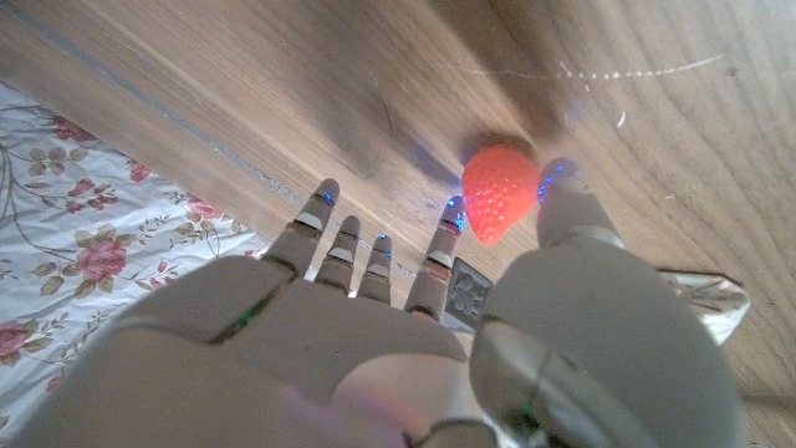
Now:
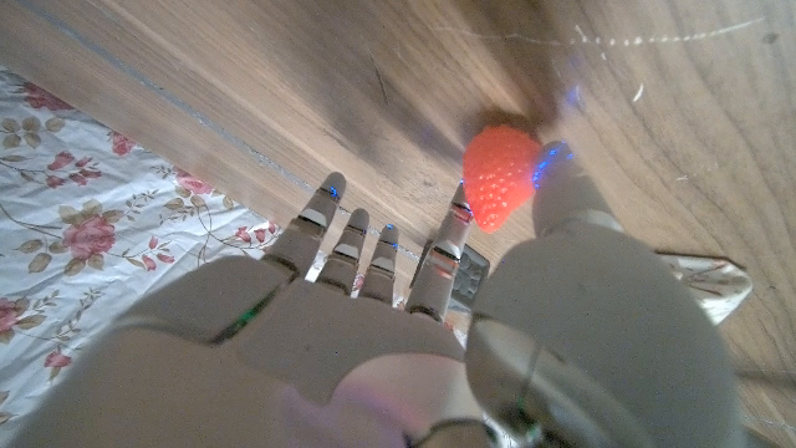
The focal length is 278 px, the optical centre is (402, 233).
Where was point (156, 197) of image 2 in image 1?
[167, 221]
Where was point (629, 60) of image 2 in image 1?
[611, 91]
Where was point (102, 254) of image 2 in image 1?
[112, 277]
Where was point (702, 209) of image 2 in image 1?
[692, 226]
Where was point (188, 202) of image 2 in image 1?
[198, 226]
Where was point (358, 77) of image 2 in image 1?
[367, 108]
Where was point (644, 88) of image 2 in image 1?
[626, 116]
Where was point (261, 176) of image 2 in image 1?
[271, 200]
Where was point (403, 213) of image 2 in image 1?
[407, 234]
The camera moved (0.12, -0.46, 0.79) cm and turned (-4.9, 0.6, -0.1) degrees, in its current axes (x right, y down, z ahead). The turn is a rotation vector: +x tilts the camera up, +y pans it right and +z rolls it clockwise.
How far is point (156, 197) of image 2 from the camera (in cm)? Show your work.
Same point in image 1: (167, 221)
Lens distortion: small
Without the rotation = (167, 221) rotated by (4.9, -0.6, 0.1) degrees = (160, 196)
Parallax in x = 160 - 156 = 4 px, too small to triangulate
Estimated depth ≈ 44.9 cm
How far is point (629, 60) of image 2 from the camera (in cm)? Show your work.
Same point in image 1: (611, 91)
Lens distortion: small, but non-square pixels can throw off triangulation
Estimated depth ≈ 9.9 cm
